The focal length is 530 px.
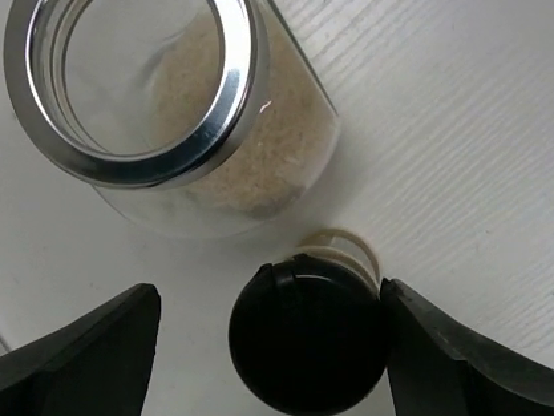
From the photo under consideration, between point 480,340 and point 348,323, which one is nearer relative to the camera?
point 480,340

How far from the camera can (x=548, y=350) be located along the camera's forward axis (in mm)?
216

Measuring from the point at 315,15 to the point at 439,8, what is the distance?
0.05 meters

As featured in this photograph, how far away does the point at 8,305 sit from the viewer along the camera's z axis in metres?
0.26

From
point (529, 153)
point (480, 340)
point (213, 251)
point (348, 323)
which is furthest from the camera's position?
point (213, 251)

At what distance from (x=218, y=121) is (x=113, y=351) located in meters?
0.06

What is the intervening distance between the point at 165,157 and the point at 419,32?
138 millimetres

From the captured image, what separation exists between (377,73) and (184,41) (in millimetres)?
84

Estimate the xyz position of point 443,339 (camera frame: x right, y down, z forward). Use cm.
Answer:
(3.1, 2.4, 9.5)

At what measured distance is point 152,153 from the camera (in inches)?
5.22

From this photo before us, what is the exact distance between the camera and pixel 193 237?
0.777 feet

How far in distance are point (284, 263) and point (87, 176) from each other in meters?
0.06

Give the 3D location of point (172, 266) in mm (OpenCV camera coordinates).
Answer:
(-48, 27, 243)

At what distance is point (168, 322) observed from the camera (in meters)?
0.24

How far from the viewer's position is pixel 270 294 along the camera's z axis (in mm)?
130

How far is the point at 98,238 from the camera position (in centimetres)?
24.9

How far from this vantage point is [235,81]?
12.8cm

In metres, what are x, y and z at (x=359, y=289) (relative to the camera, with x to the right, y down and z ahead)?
(0.020, 0.020, 0.129)

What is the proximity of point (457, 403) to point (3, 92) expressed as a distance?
0.25 meters

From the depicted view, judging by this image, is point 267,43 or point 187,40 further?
point 187,40

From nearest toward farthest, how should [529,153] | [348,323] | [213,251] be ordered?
[348,323]
[529,153]
[213,251]

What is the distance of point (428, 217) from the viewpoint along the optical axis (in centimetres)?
22.2

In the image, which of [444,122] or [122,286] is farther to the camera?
[122,286]
